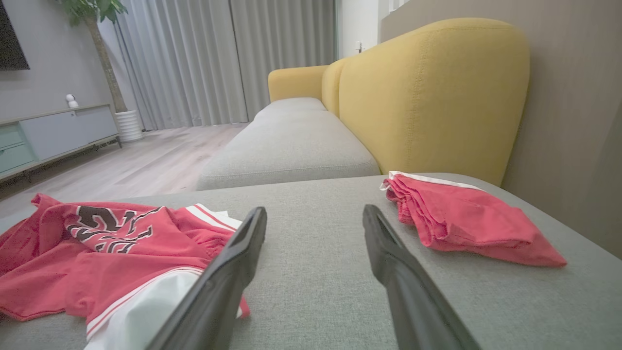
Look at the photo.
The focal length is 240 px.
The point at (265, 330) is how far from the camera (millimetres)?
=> 203 mm.
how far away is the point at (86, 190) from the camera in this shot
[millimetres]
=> 1593 mm.
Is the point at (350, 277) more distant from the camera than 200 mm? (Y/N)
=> Y.
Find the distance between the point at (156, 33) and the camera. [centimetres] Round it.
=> 317 cm.
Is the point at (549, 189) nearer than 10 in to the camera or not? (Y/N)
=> N.
